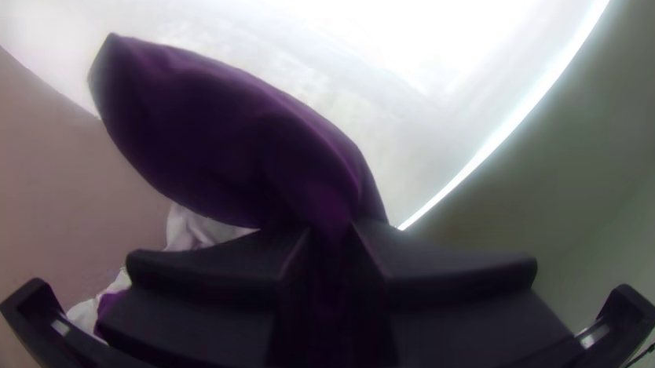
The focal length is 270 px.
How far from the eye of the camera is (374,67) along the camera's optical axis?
385 millimetres

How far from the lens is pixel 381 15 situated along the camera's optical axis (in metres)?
0.328

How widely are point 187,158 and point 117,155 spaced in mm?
270

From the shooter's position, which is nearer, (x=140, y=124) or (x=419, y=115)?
(x=140, y=124)

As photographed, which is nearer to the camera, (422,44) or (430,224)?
(422,44)

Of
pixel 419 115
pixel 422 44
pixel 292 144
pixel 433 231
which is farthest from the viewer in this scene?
pixel 433 231

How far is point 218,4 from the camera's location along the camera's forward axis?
32.4 centimetres

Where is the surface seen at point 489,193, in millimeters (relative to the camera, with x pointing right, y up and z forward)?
(318, -28, 465)

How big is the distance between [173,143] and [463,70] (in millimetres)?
434

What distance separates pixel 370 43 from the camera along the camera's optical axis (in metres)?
0.359

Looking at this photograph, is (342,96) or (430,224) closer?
(342,96)

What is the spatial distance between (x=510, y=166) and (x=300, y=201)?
0.499m

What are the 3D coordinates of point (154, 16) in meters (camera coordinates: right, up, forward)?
(-0.307, 0.277, 0.327)

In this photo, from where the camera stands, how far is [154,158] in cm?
10.0

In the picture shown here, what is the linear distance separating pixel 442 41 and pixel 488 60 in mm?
94

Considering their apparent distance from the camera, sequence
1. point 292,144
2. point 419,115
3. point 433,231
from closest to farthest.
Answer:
point 292,144, point 419,115, point 433,231

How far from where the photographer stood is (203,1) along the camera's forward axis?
0.319 meters

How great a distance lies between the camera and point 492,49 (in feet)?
1.125

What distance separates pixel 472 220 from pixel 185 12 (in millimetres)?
653

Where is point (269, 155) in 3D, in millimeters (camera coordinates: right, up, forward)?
(-21, 10, 96)

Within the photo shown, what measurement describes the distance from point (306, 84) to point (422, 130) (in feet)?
0.725

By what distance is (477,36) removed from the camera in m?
0.332

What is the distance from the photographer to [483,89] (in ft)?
1.291
